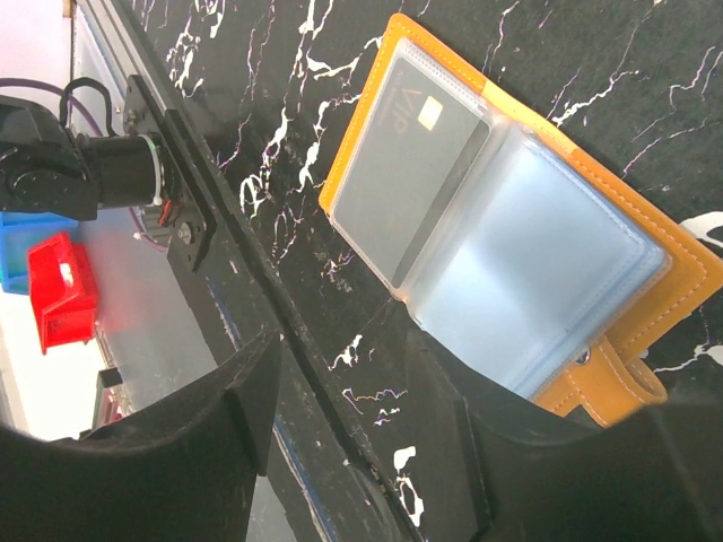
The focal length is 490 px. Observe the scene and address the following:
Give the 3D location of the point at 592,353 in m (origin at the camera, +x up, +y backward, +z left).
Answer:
(-0.027, -0.159, -0.075)

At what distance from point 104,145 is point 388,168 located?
295 mm

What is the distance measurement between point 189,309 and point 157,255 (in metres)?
0.082

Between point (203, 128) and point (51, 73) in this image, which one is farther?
point (51, 73)

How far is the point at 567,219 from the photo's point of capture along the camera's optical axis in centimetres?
15.7

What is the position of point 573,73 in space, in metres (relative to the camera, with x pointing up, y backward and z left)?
(0.064, -0.161, -0.069)

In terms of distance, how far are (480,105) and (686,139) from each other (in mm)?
65

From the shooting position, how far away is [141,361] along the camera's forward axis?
649 millimetres

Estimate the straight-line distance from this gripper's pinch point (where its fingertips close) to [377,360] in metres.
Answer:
0.121

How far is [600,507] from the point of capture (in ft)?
0.136

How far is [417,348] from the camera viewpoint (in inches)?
4.82

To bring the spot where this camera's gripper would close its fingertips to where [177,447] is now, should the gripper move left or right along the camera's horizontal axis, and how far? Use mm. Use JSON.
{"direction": "left", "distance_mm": 17}

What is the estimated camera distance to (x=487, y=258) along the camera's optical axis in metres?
0.182

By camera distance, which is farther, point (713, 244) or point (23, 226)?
point (23, 226)

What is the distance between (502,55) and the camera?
0.179 m

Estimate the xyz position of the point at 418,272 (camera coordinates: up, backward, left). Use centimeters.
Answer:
(-0.1, -21.1, -2.4)

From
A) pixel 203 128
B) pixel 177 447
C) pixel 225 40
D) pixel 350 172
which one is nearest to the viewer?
pixel 177 447

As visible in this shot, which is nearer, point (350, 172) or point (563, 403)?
point (563, 403)

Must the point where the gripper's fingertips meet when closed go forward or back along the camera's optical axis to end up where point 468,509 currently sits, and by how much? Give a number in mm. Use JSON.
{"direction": "back", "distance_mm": 78}

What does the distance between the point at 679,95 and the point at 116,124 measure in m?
0.548

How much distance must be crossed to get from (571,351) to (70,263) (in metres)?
0.788

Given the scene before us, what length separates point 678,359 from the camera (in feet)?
0.502

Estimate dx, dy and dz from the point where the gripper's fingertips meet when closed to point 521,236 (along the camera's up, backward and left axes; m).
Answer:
(0.032, -0.021, -0.061)

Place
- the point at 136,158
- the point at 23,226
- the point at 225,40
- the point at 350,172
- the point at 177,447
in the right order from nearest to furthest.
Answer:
the point at 177,447
the point at 350,172
the point at 225,40
the point at 136,158
the point at 23,226

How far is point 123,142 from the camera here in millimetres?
409

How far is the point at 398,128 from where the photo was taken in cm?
20.6

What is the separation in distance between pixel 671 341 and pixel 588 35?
0.099 metres
